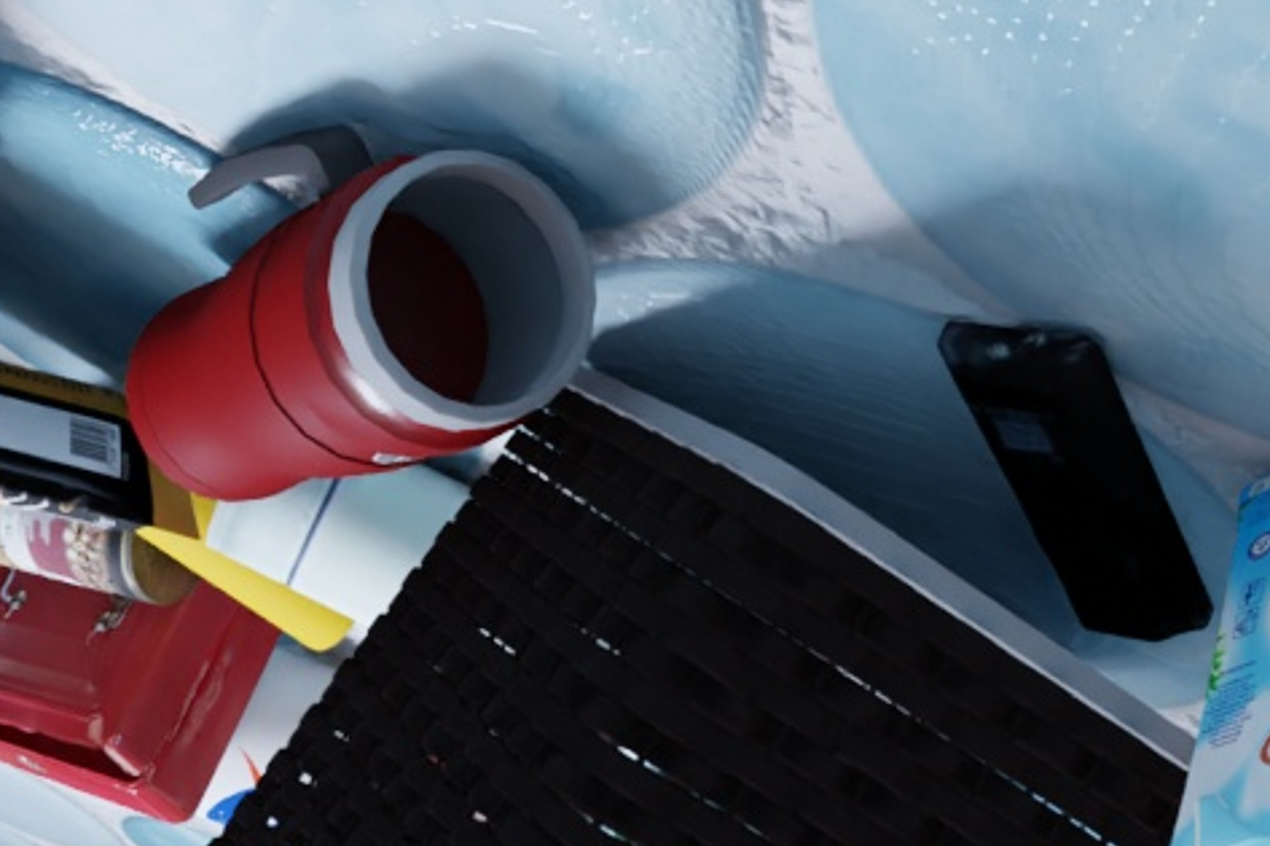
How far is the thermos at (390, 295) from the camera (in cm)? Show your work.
Edges: (140, 334), (592, 334)
Physical span across the line of sight ≈ 14.0 cm
Span in pixels = 592 - 140 = 452 px
Focal length ≈ 2460 px
Depth = focal length · physical span / span in pixels = 2460 · 14.0 / 452 = 76.2 cm
